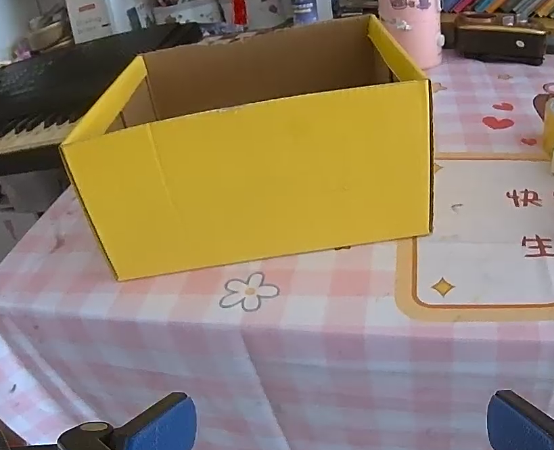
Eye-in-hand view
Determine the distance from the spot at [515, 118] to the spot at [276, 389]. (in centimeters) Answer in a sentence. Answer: A string stretched from the spot at [515, 118] to the spot at [276, 389] would measure 36.6cm.
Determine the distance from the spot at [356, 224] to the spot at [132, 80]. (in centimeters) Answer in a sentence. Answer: A string stretched from the spot at [356, 224] to the spot at [132, 80] would measure 24.7cm.
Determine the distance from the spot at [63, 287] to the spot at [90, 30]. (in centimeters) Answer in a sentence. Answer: A string stretched from the spot at [63, 287] to the spot at [90, 30] would measure 75.3cm.
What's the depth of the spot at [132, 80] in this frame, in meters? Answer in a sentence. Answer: The spot at [132, 80] appears at a camera distance of 0.433m.
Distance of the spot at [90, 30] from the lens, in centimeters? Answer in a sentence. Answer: The spot at [90, 30] lies at roughly 93.6cm from the camera.
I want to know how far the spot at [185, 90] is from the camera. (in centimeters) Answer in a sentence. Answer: The spot at [185, 90] is at a depth of 48.5cm.
